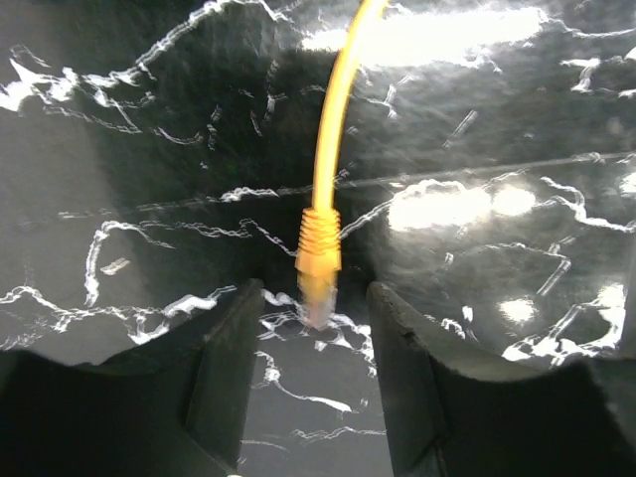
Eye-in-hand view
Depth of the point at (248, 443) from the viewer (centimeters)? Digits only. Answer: 18
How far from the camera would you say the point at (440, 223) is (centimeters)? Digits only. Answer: 14
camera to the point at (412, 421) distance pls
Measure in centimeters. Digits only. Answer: 8
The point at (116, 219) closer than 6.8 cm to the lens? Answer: no
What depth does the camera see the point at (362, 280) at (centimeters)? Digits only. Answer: 15
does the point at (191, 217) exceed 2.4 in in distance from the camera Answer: yes
